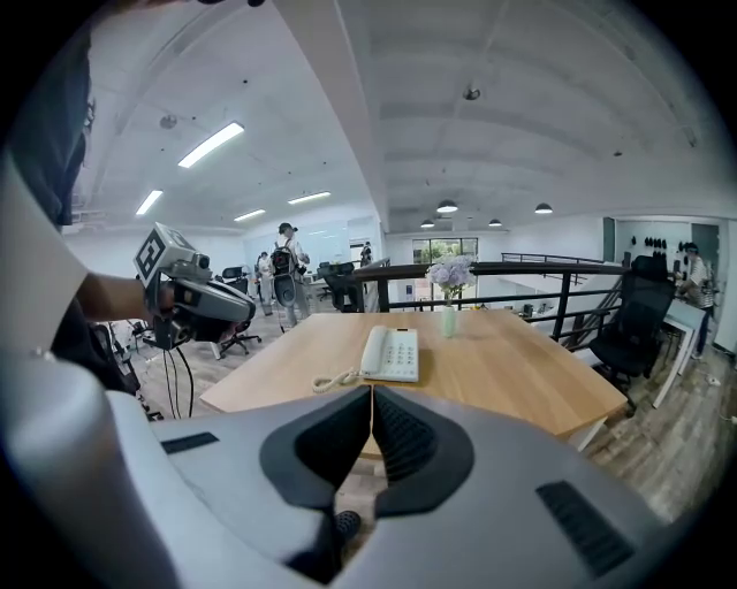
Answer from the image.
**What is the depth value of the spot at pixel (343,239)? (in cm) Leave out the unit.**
543.9

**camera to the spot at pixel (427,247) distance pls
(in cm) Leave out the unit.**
630.1

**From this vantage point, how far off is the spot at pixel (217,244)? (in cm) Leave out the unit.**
429.4

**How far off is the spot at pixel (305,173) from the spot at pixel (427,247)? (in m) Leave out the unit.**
4.786

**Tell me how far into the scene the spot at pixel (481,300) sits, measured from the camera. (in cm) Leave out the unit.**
102.8

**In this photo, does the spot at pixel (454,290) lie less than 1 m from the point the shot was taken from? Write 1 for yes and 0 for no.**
1

